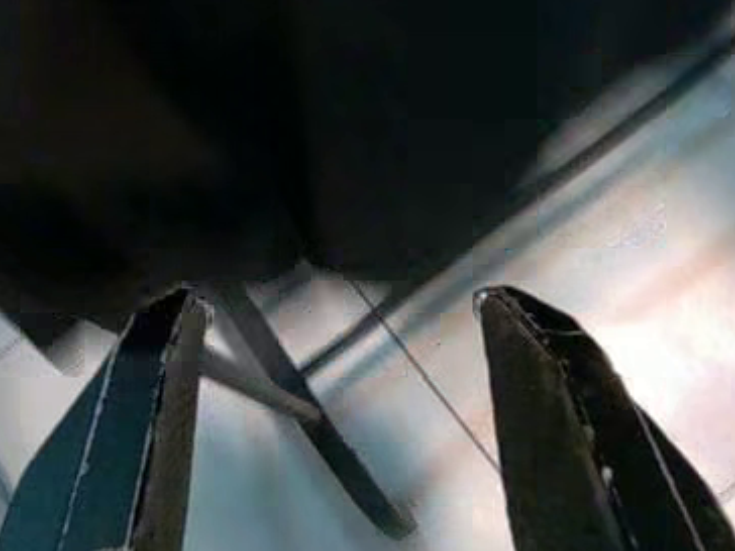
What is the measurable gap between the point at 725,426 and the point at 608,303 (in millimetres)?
142

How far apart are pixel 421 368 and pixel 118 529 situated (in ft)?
2.48

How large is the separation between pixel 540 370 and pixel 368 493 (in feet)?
2.37

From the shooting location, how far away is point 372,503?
0.79 meters

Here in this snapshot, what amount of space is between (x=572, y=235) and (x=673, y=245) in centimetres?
9.1

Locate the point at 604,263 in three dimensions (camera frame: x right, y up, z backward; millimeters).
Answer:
(225, 12, -814)

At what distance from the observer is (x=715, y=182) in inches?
32.20

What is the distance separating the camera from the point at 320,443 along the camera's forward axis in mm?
811

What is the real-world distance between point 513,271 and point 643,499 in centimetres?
76.1

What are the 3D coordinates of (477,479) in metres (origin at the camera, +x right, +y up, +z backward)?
(0.098, -0.187, -0.781)

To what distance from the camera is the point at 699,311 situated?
78.3cm

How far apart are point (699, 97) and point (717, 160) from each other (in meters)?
0.07

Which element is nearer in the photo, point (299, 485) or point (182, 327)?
point (182, 327)

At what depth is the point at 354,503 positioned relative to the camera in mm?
794

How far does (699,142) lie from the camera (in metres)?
0.83

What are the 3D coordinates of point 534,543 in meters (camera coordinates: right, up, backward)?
(0.018, -0.030, -0.095)

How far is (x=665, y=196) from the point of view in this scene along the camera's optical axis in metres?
0.82

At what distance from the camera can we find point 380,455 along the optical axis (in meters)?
0.80

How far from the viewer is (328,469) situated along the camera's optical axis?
806 millimetres
